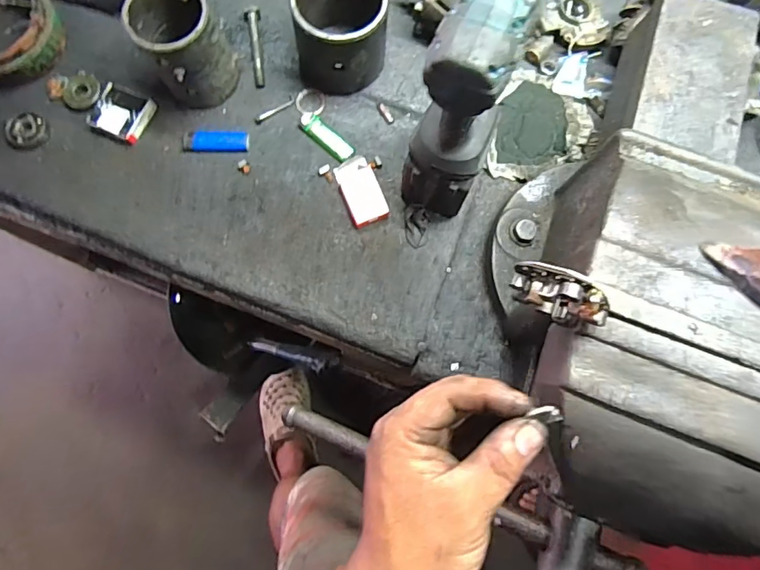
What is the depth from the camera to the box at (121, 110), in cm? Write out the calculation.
Opposite edges: (95, 103), (148, 127)
Physical size parallel to the image plane: about 7.1 cm
Apparent size = sqrt((148 - 95)^2 + (127 - 103)^2) = 58 px
Focal length: about 510 px
Depth = focal length * physical size / apparent size = 510 * 7.1 / 58 = 62.4 cm
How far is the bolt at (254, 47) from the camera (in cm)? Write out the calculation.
Opposite edges: (251, 7), (257, 88)
Physical size parallel to the image plane: about 10.5 cm
Apparent size = sqrt((257 - 251)^2 + (88 - 7)^2) = 81 px
Depth = focal length * physical size / apparent size = 510 * 10.5 / 81 = 66.1 cm
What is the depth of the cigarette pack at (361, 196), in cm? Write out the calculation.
Opposite edges: (348, 160), (373, 222)
Physical size parallel to the image plane: about 8.1 cm
Apparent size = sqrt((373 - 348)^2 + (222 - 160)^2) = 67 px
Depth = focal length * physical size / apparent size = 510 * 8.1 / 67 = 61.7 cm
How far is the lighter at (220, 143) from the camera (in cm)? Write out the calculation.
Opposite edges: (183, 142), (249, 142)
Physical size parallel to the image plane: about 8.1 cm
Apparent size = 249 - 183 = 66 px
Depth = focal length * physical size / apparent size = 510 * 8.1 / 66 = 62.6 cm
